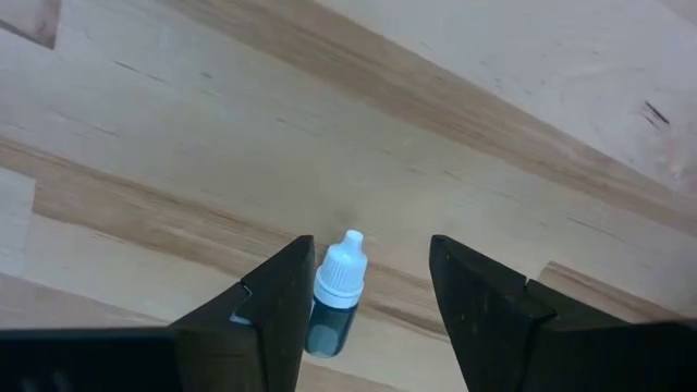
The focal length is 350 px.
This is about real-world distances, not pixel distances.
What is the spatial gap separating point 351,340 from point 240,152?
0.303ft

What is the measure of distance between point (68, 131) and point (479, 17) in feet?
0.433

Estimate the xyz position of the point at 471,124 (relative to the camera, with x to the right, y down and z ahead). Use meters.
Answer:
(0.041, -0.023, 0.118)

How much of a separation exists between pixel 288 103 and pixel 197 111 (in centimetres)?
2.8

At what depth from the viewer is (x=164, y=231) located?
128 mm

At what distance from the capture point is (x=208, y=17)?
0.101 meters

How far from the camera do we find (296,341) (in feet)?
0.263

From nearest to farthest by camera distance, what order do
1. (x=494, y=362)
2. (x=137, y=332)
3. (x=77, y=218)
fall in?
(x=137, y=332), (x=494, y=362), (x=77, y=218)

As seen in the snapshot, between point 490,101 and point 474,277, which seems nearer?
point 474,277

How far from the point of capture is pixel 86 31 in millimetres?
101

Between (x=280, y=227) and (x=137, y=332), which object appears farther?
(x=280, y=227)

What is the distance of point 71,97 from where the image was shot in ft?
0.353

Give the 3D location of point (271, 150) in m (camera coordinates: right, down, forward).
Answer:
(-0.025, -0.015, 0.118)

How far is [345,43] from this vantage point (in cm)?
10.6

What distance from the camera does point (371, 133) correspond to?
4.61 inches

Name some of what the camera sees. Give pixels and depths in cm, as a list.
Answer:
- teal bottle (330, 299): 12.0 cm

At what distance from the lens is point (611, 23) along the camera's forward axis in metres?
0.107

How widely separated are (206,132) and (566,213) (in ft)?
0.436
